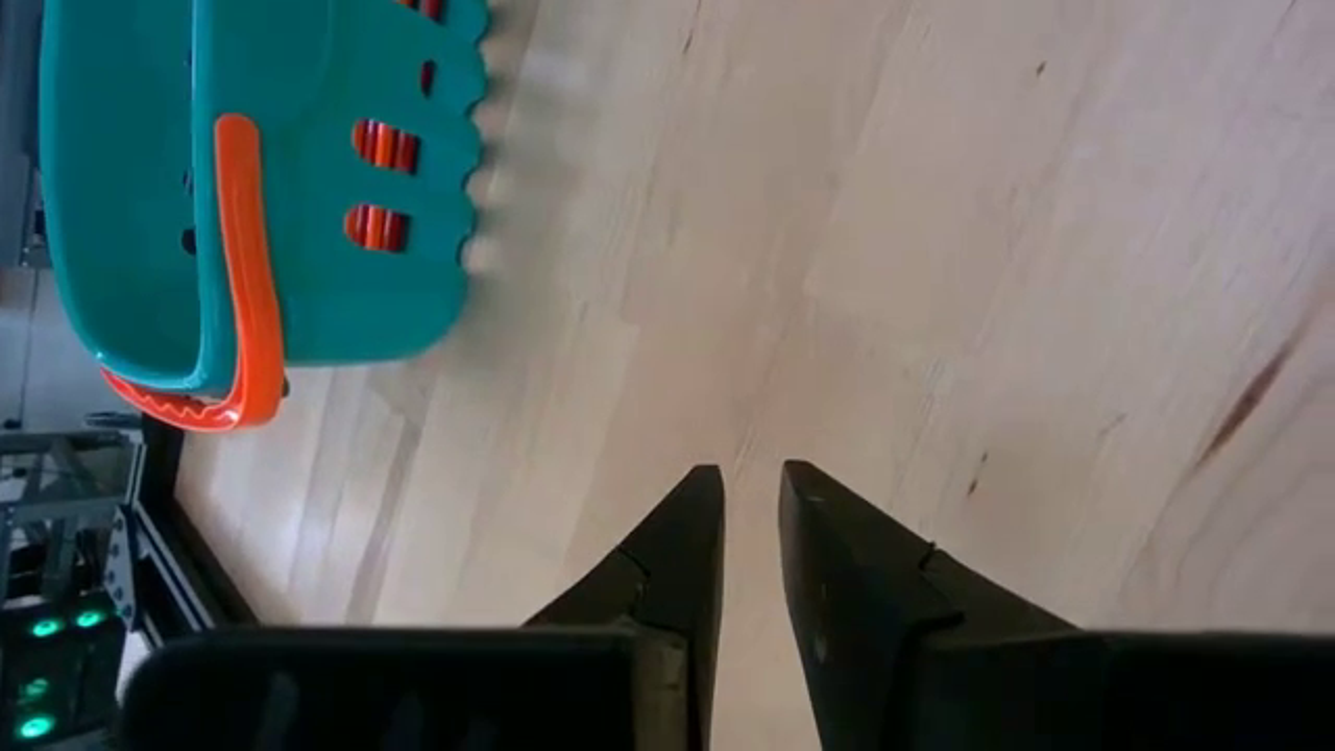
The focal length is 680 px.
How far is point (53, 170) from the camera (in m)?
0.258
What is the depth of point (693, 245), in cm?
20.5
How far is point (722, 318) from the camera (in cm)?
19.8
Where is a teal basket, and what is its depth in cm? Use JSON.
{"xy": [155, 63], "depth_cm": 27.9}
